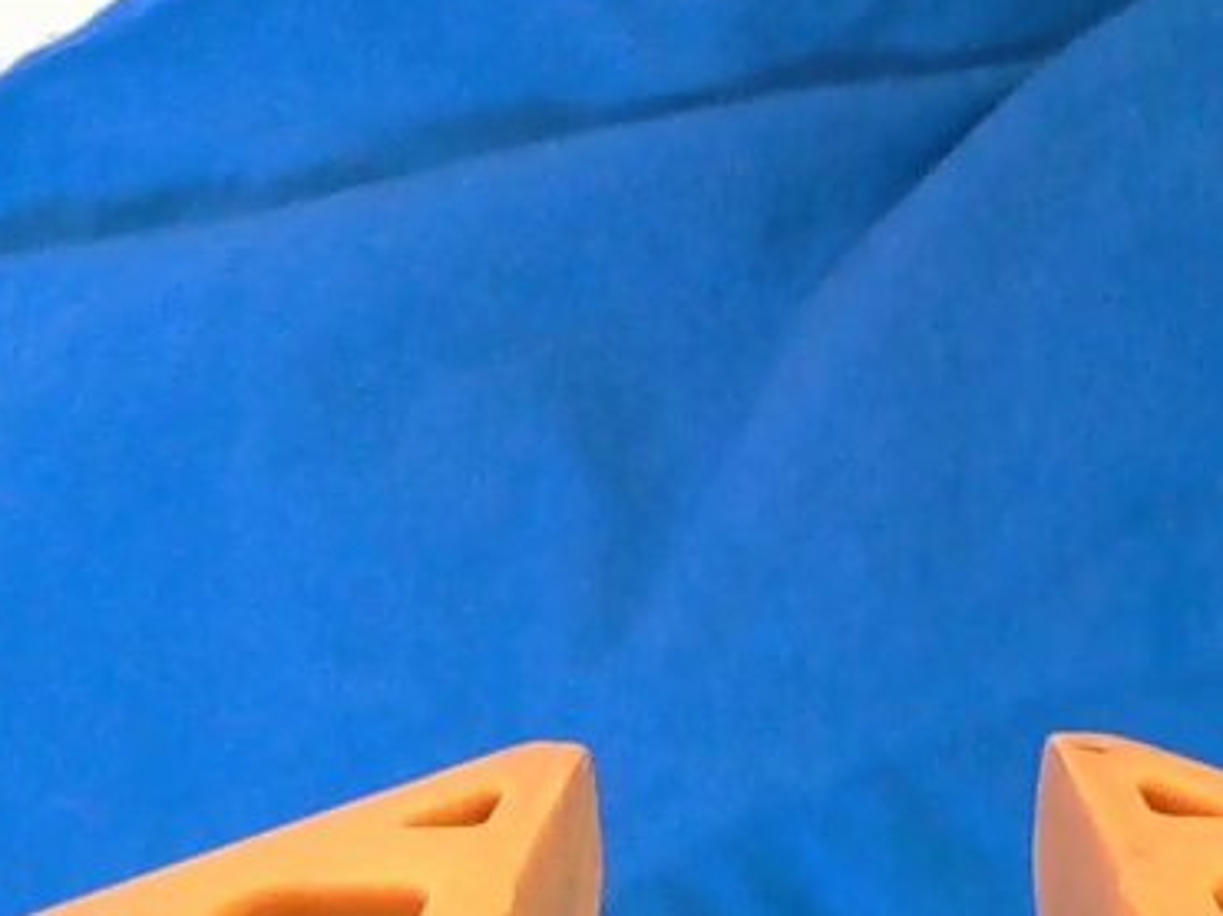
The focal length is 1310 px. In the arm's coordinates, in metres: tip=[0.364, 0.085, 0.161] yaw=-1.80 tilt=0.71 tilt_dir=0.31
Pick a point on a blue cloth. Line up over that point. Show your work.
Blue cloth: at (841, 500)
Where the gripper would land: (1104, 656)
Error right in the image: about -0.041 m
Error up in the image: about 0.023 m
Image right, in the arm's axes = (cos(yaw), sin(yaw)) = (cos(-1.80), sin(-1.80)) = (-0.227, -0.974)
Image up, in the arm's axes = (-sin(yaw), cos(yaw)) = (0.974, -0.227)
Move = error right * image right + error up * image up = -0.041 * (-0.227, -0.974) + 0.023 * (0.974, -0.227) = (0.032, 0.035) m
New position = tip + move = (0.364, 0.085) + (0.032, 0.035) = (0.396, 0.120) m
Distance to move = sqrt(0.032^2 + 0.035^2) = 0.047 m
Lined up to begin with (within 0.02 m)? 0.047 >= 0.02, so no
